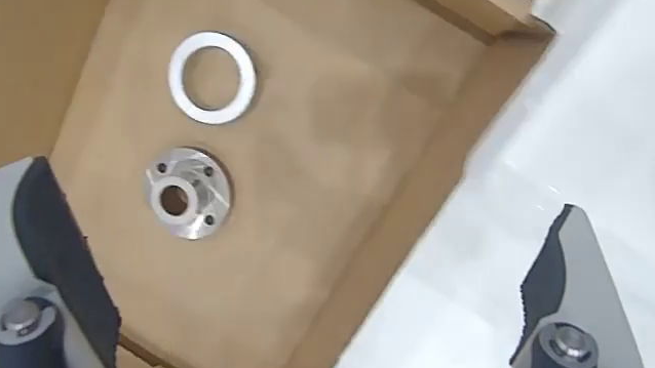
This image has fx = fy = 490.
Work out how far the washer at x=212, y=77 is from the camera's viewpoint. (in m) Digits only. 0.279
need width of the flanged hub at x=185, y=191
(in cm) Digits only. 4.7
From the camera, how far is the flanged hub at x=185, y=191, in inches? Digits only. 11.0
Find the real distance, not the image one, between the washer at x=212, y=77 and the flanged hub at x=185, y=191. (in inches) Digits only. 2.6
